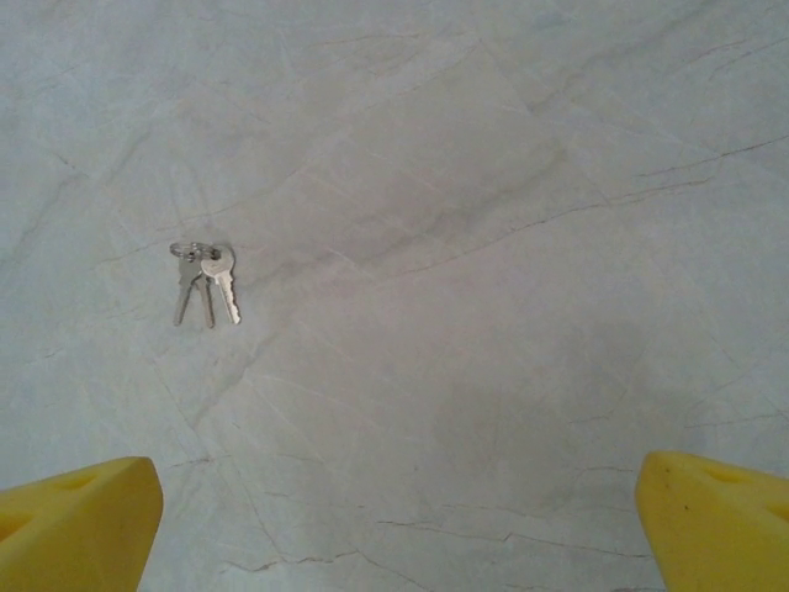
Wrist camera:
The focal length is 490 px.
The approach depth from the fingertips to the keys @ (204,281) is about 14.6 cm.
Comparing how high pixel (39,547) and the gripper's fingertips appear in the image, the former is lower.
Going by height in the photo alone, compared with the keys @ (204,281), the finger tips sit lower.
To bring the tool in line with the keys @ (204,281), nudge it left.
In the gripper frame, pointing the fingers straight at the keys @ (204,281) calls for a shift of 9.2 cm left and 2.5 cm down.
